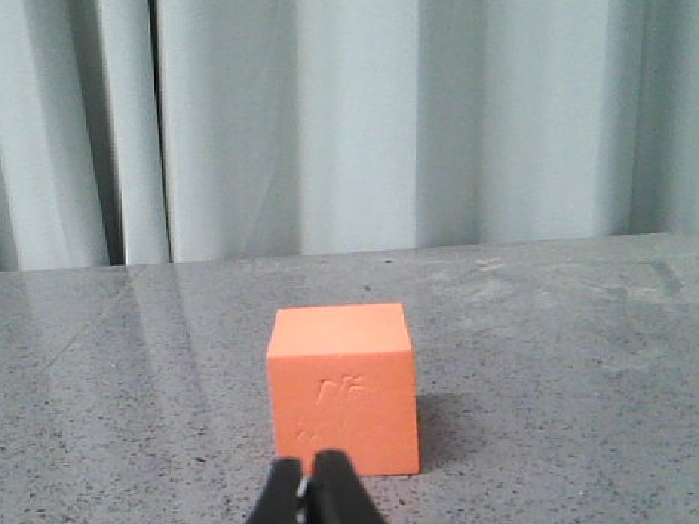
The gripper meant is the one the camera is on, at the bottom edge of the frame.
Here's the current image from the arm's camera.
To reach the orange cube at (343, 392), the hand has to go right.
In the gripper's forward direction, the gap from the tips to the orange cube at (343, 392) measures 17.6 centimeters.
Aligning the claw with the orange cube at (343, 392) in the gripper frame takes 1.1 centimeters right and 6.9 centimeters down.
